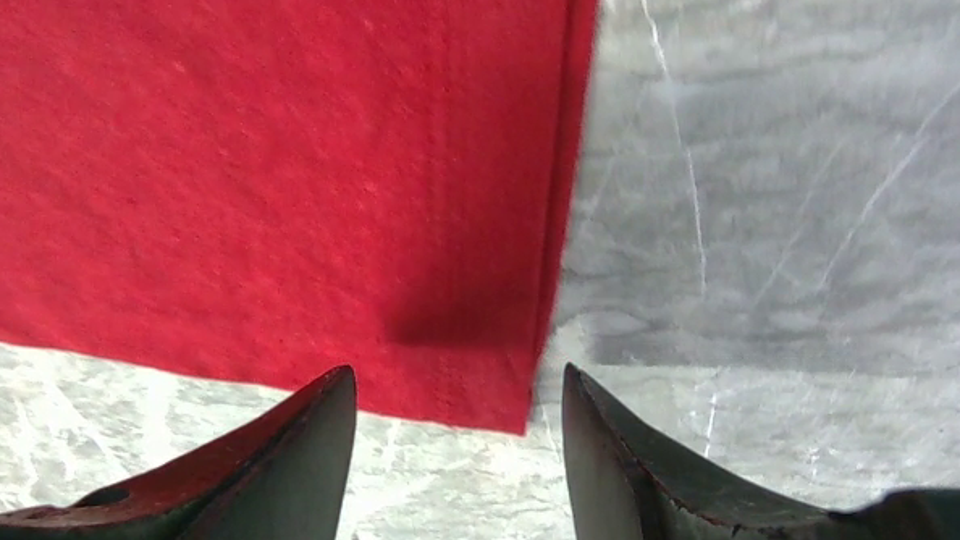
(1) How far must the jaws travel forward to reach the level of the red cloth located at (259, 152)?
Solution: 2.9 cm
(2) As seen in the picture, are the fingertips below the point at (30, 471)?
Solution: No
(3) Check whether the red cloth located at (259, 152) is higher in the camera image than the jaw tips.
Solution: Yes
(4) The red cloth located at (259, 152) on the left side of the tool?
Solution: Yes
